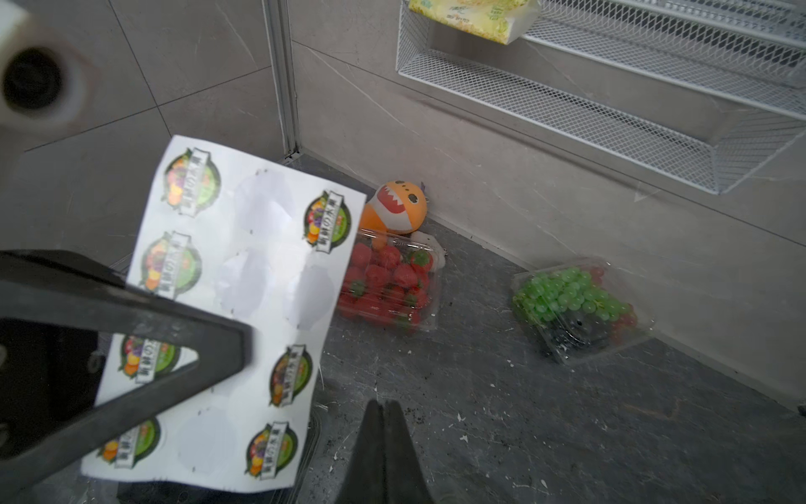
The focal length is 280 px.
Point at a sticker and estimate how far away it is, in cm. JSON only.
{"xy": [273, 447], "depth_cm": 10.9}
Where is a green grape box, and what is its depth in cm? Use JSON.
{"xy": [575, 307], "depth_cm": 45.8}
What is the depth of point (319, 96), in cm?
67.8
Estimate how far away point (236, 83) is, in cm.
59.5
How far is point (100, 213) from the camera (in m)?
0.484
